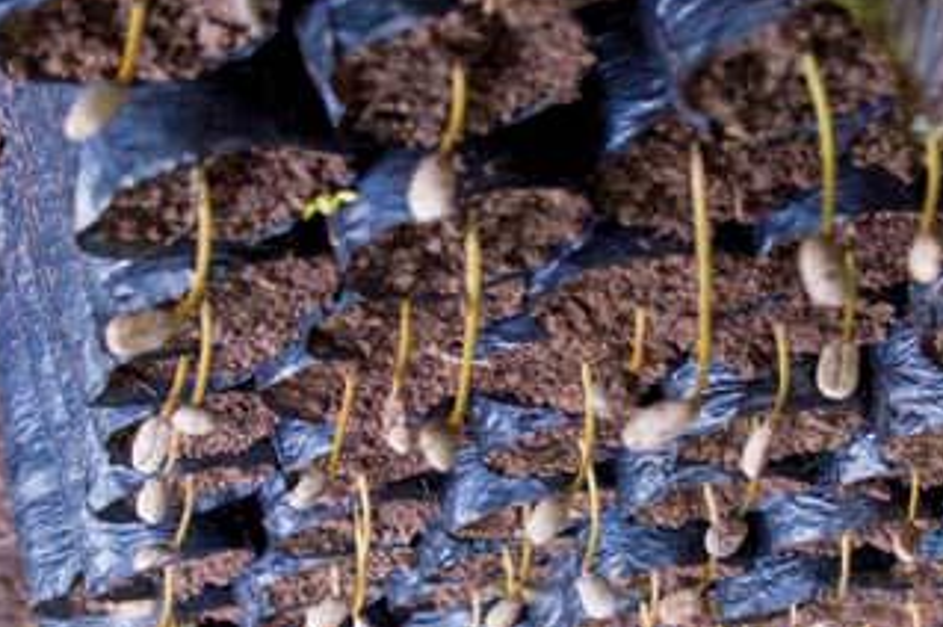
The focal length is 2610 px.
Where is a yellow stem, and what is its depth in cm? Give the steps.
Position in the image: (702, 270)
Opposite edges: (699, 146), (699, 400)
Size in the image = 400 - 146 = 254 px
Real size ≈ 5.6 cm
Distance = focal length · real size / size in the image = 2610 · 5.6 / 254 = 57.5 cm
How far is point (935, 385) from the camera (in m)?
0.647
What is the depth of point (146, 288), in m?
0.599
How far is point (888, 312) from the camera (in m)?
0.629
